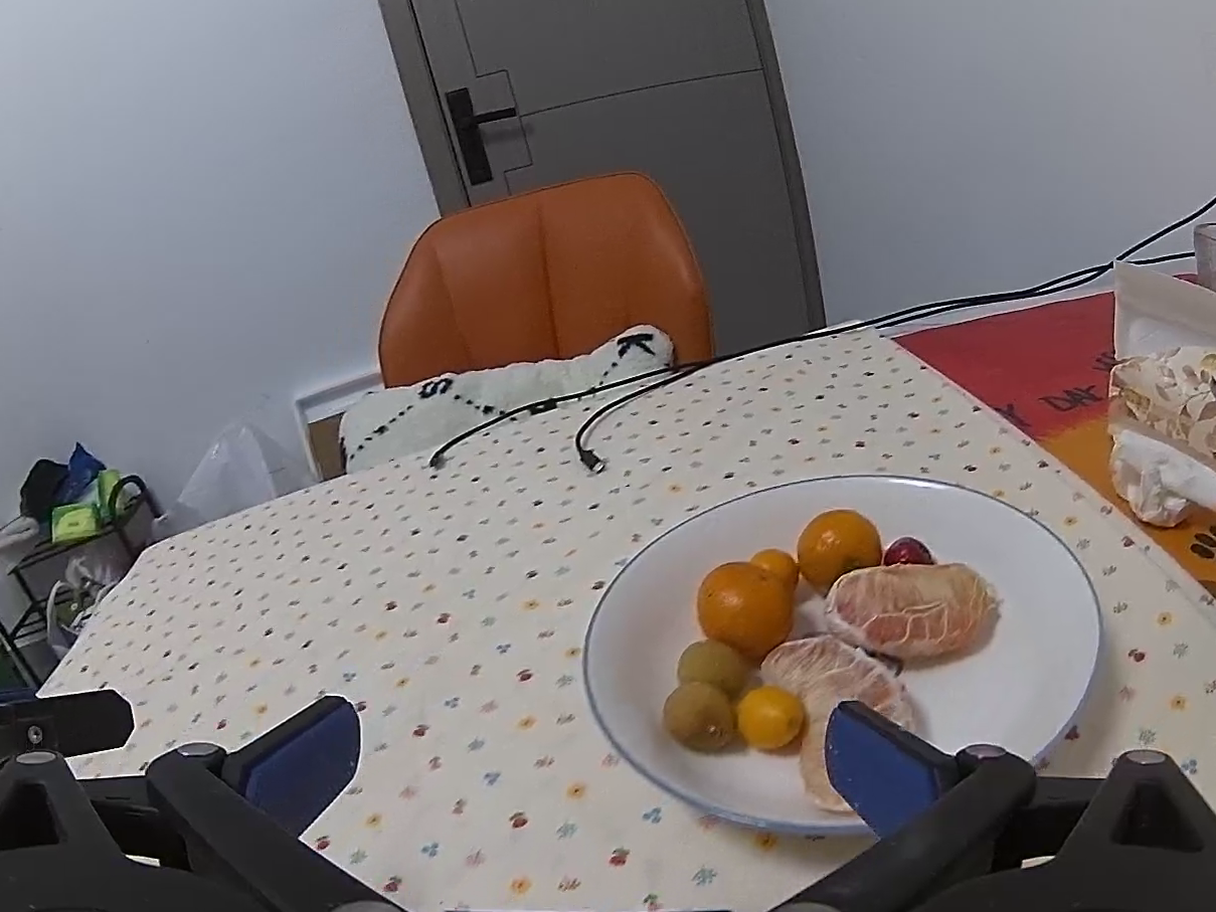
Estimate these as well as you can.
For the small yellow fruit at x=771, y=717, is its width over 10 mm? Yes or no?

Yes

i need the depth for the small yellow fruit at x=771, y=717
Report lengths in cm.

26.1 cm

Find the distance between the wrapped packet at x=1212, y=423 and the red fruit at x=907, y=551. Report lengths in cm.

21.5 cm

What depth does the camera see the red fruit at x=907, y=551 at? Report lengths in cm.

31.4 cm

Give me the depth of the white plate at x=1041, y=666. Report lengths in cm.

24.6 cm

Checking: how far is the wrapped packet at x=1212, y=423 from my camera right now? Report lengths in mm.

308 mm

